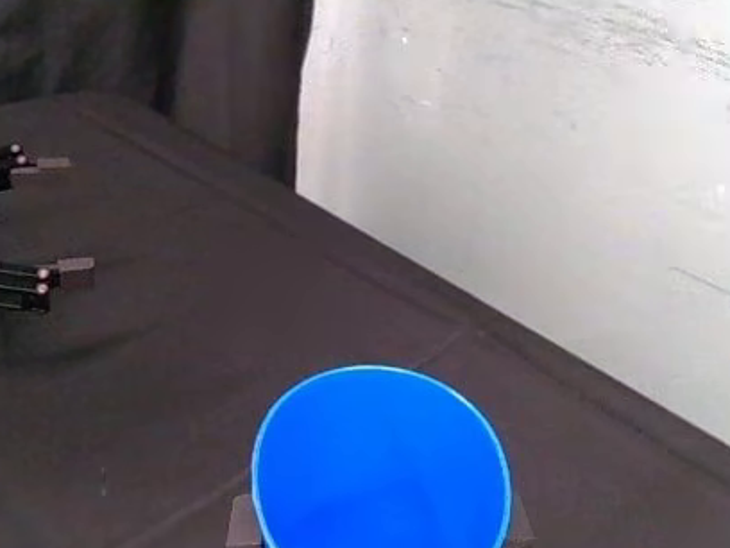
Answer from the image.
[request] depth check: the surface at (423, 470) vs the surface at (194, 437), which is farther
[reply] The surface at (194, 437).
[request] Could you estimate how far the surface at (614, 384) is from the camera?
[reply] 18.5 inches.
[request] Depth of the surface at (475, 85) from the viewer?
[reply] 32.0 inches.
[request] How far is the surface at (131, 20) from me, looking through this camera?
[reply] 32.5 inches.
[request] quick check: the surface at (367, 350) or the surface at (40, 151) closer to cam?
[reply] The surface at (367, 350).
